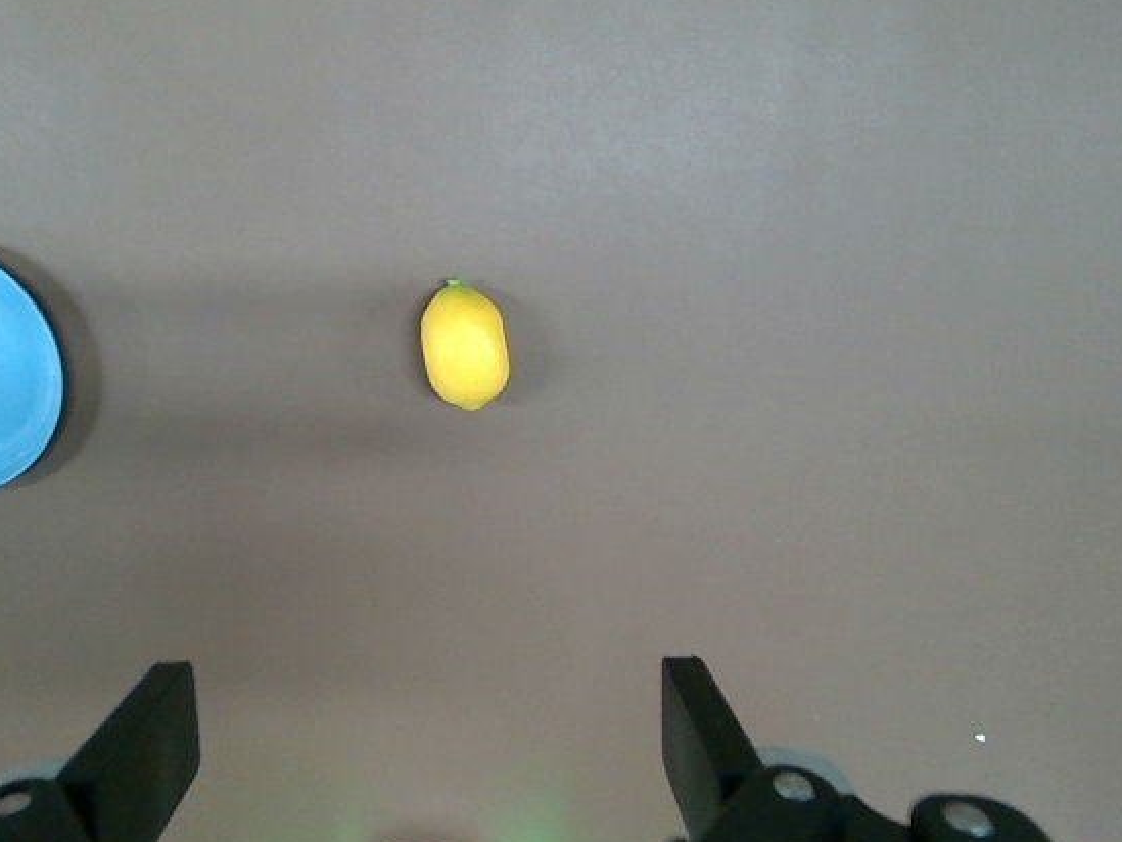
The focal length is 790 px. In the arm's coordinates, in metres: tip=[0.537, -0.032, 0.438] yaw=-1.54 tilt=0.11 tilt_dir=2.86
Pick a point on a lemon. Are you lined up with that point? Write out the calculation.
Lemon: pixel (462, 332)
Going straight down, the gripper lands at: (480, 342)
Offset right in the image ≈ -0.013 m
Offset up in the image ≈ 0.006 m
Image right, in the arm's axes = (cos(yaw), sin(yaw)) = (cos(-1.54), sin(-1.54)) = (0.031, -1.000)
Image up, in the arm's axes = (-sin(yaw), cos(yaw)) = (1.000, 0.031)
Move = offset right × image right + offset up × image up = -0.013 × (0.031, -1.000) + 0.006 × (1.000, 0.031) = (0.006, 0.013) m
Goal = tip + move = (0.537, -0.032) + (0.006, 0.013) = (0.543, -0.019) m
Distance to move = √(0.006² + 0.013²) = 0.014 m
Lined up (within 0.02 m)? 0.014 < 0.02, so yes
